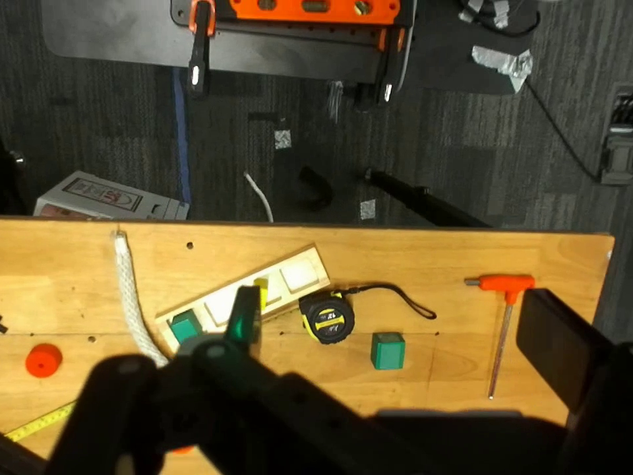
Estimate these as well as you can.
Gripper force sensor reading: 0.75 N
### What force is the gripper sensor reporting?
The gripper force sensor reports 0.75 N.

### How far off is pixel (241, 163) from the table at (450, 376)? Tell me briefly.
Roughly 968 mm.

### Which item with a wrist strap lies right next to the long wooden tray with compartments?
A black and yellow tape measure

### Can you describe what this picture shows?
Looking down past dark gripper parts, the picture shows a wooden table holding a compartmented tray, green blocks, a tape measure, a red-handled tool, a white rope and a round red object, with a dark carpeted floor beyond.

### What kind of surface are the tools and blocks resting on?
A wooden tabletop

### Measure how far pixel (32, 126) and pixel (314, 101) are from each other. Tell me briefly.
Around 797 mm, point to point.

